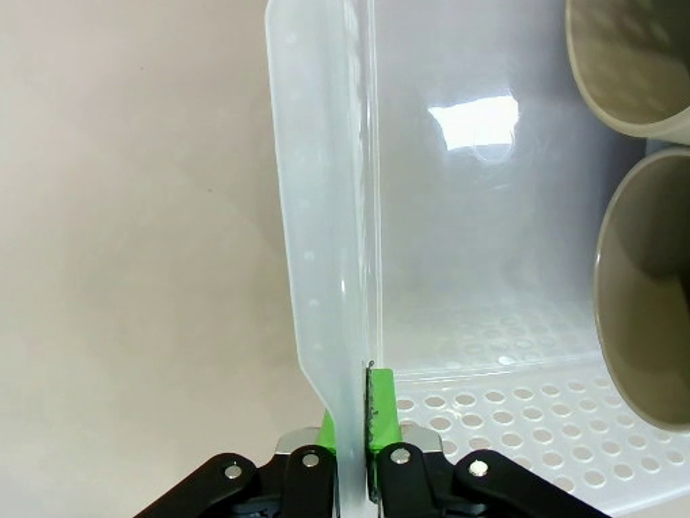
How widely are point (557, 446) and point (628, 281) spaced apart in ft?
0.22

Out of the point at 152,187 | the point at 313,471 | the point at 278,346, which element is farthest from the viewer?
the point at 278,346

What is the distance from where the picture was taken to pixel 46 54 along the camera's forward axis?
15.9 cm

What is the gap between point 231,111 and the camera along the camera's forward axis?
167mm

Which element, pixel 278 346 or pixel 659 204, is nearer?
pixel 659 204

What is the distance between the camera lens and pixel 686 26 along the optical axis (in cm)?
13.7

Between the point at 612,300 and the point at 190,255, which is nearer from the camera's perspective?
the point at 612,300

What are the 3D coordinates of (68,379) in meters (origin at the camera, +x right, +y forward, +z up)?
(-0.145, 0.224, -0.063)

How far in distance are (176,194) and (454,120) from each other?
0.11 m

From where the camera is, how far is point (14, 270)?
20.0 centimetres

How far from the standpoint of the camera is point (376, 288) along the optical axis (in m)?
0.20

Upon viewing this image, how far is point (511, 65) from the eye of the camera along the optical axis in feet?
0.53

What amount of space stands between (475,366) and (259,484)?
138 mm

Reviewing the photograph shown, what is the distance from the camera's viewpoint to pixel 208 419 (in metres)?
0.23

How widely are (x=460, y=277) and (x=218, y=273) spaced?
97 mm

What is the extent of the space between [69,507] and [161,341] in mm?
189

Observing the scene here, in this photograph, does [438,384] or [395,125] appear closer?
[395,125]

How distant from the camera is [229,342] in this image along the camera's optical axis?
0.21 meters

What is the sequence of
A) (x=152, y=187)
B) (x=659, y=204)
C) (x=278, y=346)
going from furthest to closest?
(x=278, y=346), (x=152, y=187), (x=659, y=204)

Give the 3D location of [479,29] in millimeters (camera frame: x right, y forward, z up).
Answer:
(47, 156, 81)

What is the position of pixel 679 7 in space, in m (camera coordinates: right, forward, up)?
(0.125, 0.135, 0.093)

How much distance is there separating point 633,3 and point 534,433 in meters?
0.17

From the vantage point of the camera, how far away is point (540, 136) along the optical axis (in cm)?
17.0
